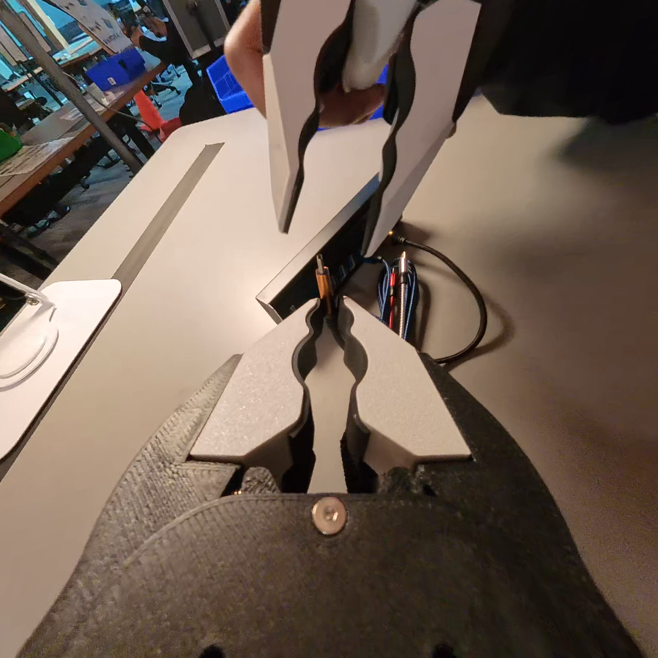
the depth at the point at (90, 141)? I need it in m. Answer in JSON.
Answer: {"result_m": 1.530}
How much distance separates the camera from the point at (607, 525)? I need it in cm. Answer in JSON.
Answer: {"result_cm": 13.7}
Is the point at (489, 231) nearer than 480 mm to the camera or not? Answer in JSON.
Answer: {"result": true}
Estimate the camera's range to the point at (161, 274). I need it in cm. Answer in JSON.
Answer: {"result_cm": 35.1}
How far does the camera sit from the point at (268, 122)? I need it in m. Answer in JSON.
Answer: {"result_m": 0.118}
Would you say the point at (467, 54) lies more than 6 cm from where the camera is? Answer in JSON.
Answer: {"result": true}
